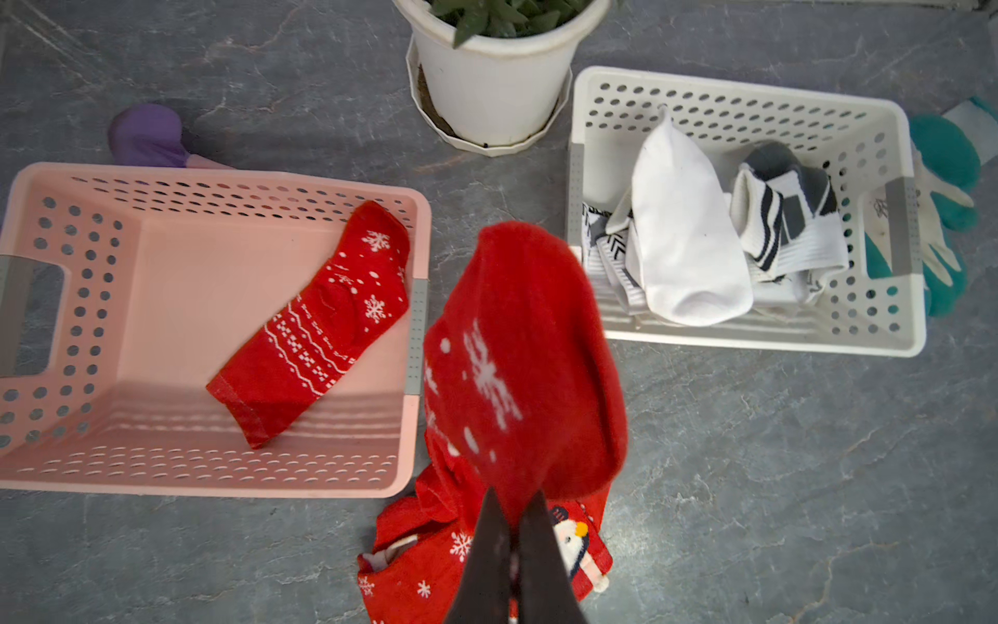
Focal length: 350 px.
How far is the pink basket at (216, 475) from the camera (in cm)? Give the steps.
Real span ≈ 21.7 cm
Opposite edges: (204, 496), (218, 170)
Span in the image = √((218 - 204)² + (496 - 170)²) = 326 px
Depth = focal length · real span / span in the image = 350 · 21.7 / 326 = 23.3 cm
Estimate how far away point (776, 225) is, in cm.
31.3
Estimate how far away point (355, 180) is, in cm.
35.4
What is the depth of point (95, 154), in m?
0.340
